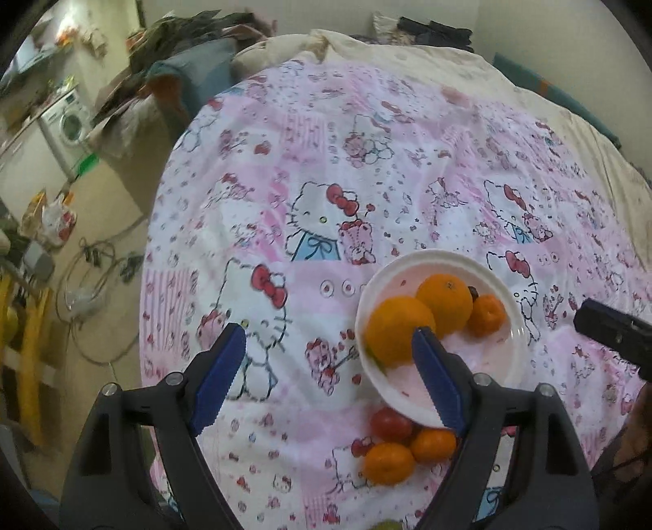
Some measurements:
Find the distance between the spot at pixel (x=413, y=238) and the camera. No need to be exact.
Approximately 30 cm.
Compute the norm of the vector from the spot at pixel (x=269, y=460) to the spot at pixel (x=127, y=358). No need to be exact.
roughly 85 cm
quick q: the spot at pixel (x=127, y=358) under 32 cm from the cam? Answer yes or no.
No.
